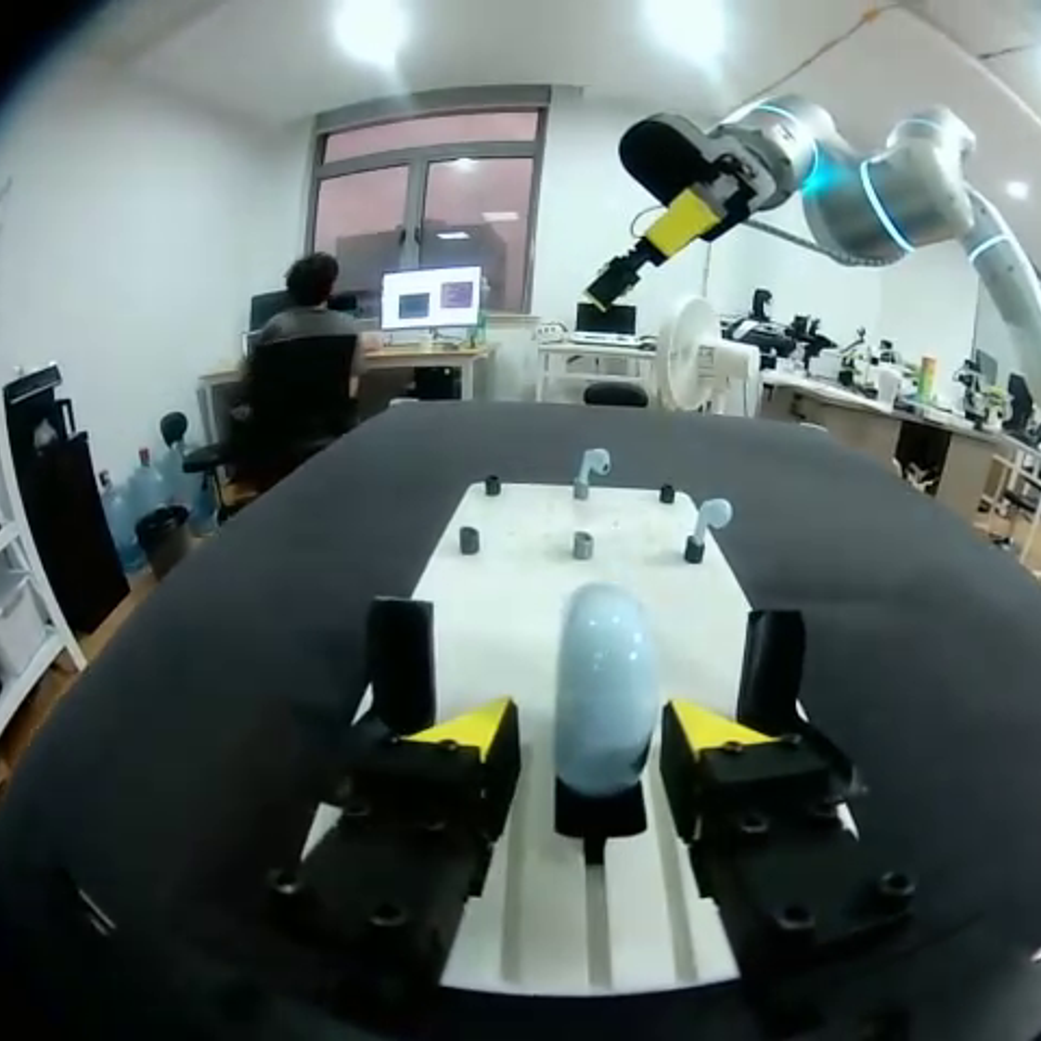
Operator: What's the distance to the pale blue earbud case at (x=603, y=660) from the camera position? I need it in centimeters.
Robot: 9 cm
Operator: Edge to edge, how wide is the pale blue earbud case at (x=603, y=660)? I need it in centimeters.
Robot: 2 cm
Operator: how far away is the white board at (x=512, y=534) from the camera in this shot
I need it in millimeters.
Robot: 258 mm
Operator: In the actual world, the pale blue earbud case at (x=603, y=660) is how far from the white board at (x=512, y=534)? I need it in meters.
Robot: 0.17 m
